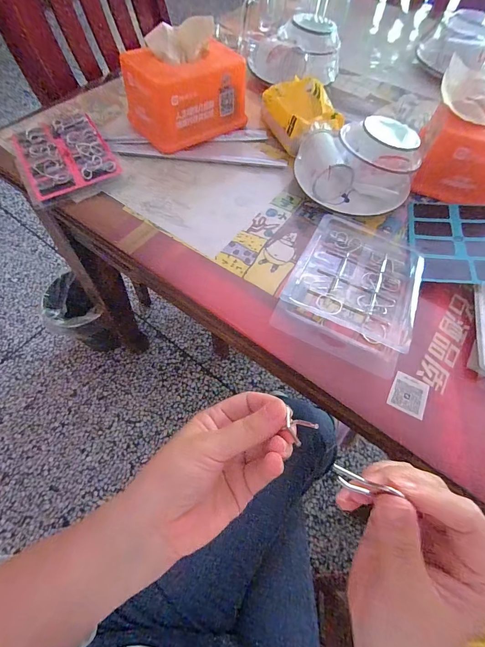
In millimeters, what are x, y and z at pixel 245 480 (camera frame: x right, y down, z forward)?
(2, 116, 231)

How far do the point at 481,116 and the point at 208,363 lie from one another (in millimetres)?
903

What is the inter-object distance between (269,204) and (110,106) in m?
0.333

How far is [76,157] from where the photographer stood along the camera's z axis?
0.422 metres

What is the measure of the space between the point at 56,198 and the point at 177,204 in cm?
15.4

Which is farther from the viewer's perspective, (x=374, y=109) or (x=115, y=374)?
(x=115, y=374)

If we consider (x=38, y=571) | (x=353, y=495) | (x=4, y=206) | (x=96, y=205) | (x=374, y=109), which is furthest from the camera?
(x=4, y=206)

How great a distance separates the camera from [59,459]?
0.919 metres

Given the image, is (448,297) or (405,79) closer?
(448,297)

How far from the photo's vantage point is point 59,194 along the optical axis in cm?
40.4

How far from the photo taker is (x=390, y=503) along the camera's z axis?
0.534ft

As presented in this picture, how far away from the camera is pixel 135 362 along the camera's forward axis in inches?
42.23

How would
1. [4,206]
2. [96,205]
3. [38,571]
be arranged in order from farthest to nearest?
[4,206] → [96,205] → [38,571]

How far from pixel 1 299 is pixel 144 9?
101.8cm

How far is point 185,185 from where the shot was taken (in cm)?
43.7

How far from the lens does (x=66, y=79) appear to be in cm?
58.1

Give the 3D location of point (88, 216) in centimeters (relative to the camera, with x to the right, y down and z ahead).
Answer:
(-19.6, -13.6, 39.7)

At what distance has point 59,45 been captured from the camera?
1.805 ft

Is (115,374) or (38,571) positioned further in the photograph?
(115,374)

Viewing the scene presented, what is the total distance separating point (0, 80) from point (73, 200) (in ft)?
7.944

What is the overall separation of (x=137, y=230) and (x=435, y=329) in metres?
0.371

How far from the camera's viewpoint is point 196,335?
113.1 cm

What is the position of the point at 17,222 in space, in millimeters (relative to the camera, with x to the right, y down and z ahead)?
(-963, -429, 1332)
